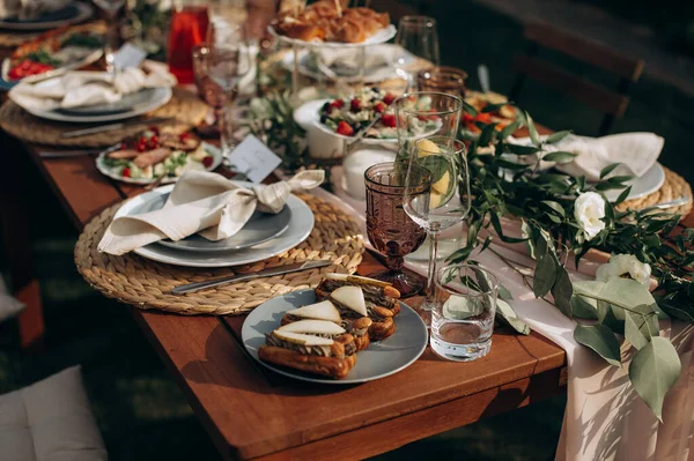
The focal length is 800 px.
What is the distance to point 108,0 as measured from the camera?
2.47 meters

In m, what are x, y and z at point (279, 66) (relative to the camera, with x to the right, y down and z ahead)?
(-0.19, -0.47, 2.28)

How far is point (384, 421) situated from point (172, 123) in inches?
46.9

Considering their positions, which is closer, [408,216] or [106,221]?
[408,216]

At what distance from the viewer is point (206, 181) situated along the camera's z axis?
1444 mm

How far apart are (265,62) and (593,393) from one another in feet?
4.83

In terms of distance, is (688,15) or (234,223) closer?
(234,223)

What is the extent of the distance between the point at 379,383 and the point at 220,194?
52 centimetres

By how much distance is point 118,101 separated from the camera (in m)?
2.05

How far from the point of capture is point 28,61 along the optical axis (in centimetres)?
238

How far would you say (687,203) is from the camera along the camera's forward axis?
1602 millimetres

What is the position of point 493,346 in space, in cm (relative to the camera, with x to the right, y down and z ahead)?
(21, 17, 115)

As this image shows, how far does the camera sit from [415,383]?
1.06m

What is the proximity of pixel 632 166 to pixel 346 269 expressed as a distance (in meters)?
0.69

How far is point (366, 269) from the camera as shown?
1.38 metres

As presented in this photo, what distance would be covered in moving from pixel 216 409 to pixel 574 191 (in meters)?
0.79

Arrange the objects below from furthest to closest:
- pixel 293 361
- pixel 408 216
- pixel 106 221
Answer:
pixel 106 221
pixel 408 216
pixel 293 361

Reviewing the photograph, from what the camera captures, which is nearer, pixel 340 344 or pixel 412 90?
pixel 340 344

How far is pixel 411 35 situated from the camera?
6.46ft

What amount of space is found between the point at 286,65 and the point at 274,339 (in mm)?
1405

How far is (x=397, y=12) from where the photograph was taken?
298cm

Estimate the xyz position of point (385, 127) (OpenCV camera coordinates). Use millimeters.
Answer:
(79, -210, 1621)

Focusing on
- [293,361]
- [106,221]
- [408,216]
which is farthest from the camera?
[106,221]
